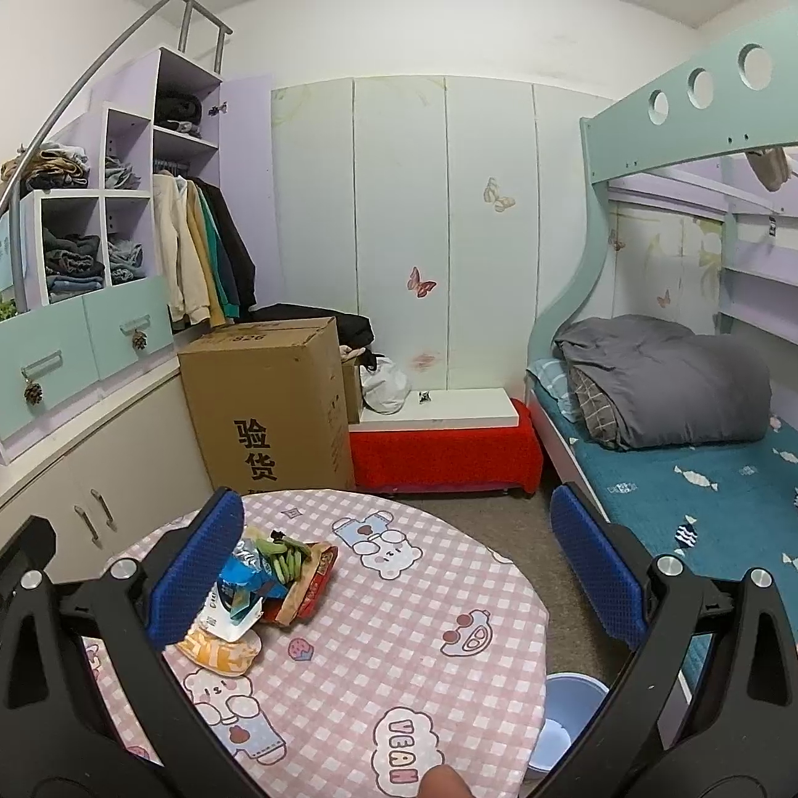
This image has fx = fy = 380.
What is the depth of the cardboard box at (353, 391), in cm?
149.5
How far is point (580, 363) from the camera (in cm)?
131.1
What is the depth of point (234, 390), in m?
1.033
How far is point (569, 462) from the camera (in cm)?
115.7
